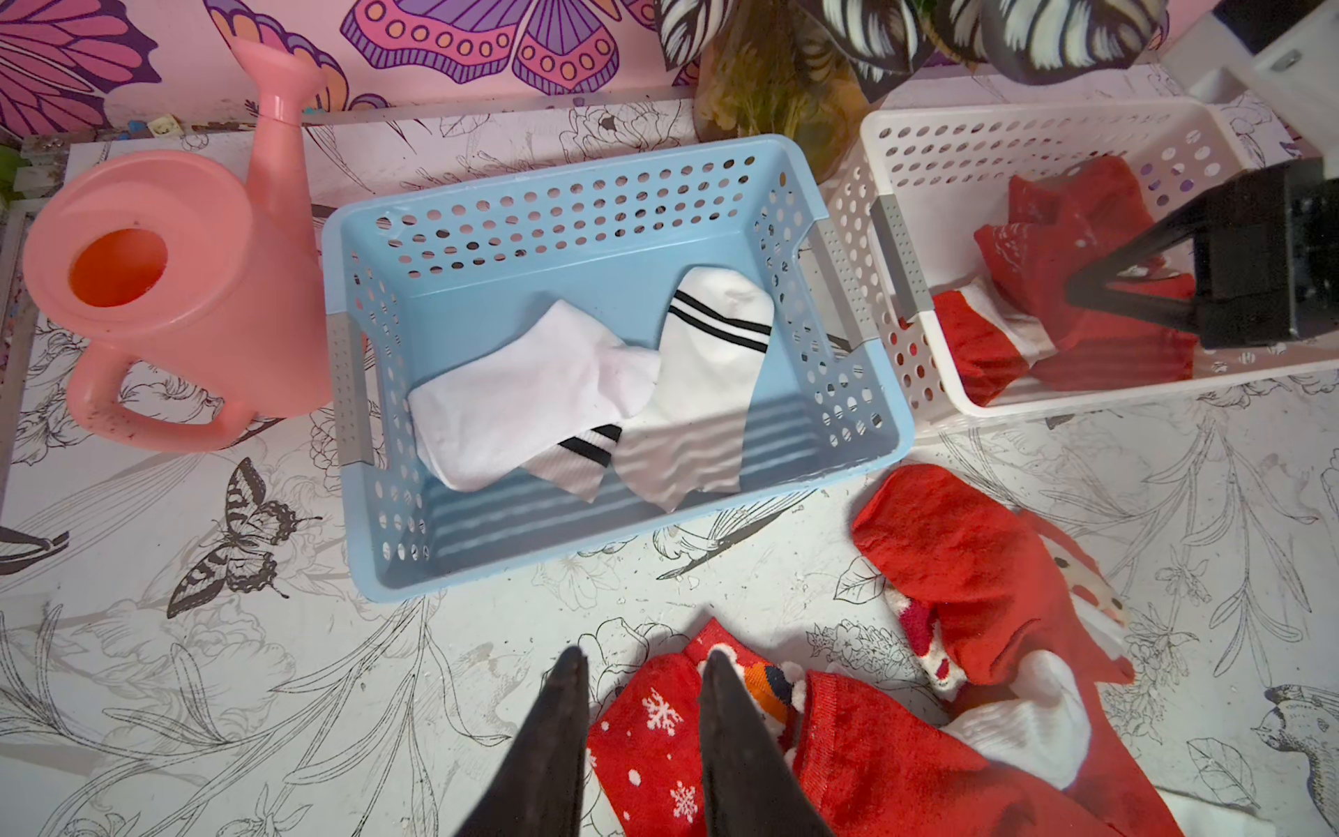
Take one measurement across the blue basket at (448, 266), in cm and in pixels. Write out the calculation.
True span: about 29.2 cm
Edge pixels: (336, 412), (851, 276)
Span in the image = sqrt((851 - 336)^2 + (412 - 276)^2) = 533 px
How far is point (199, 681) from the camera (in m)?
0.268
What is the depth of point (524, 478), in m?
0.314
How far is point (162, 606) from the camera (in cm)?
27.7
